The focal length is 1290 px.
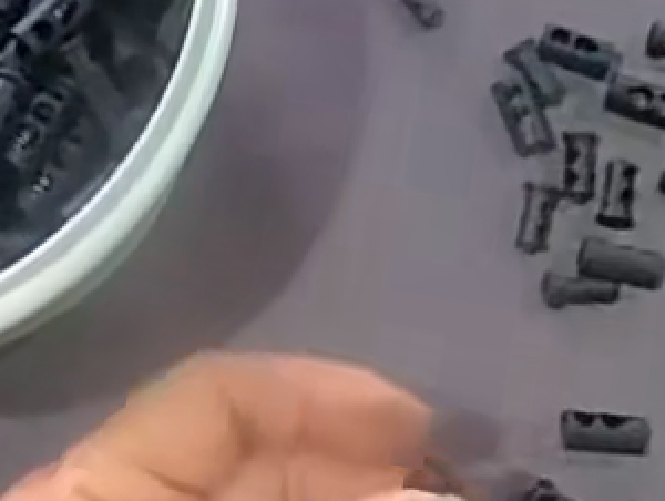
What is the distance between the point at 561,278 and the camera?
12.15 inches

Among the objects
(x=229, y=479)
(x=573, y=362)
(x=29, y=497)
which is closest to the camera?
(x=29, y=497)

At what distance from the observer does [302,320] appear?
0.310 meters

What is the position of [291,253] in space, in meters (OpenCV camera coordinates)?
(-0.010, 0.001, 0.312)

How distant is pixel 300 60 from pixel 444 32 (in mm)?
37

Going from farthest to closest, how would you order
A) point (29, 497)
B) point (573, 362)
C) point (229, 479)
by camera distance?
point (573, 362) → point (229, 479) → point (29, 497)

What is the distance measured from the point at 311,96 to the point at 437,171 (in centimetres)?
3.6

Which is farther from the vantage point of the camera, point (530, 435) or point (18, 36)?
point (530, 435)

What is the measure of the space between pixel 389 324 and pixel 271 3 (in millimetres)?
84

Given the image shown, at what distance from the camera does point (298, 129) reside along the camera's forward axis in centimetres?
31.4

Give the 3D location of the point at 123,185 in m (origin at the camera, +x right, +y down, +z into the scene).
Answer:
(-0.039, -0.012, 0.237)

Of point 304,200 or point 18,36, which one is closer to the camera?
point 18,36

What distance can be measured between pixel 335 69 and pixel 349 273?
5.1 cm

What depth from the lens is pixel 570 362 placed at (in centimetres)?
30.8

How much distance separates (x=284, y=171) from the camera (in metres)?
0.313

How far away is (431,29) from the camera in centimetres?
32.3

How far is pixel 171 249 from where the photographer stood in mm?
305

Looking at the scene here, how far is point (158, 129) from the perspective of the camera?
0.239 m

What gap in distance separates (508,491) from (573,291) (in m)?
0.049

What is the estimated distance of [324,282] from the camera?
31.2 cm

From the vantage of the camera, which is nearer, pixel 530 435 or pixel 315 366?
pixel 315 366

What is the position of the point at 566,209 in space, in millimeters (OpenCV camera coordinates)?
(56, -10, 314)

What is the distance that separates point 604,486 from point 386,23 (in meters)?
0.123
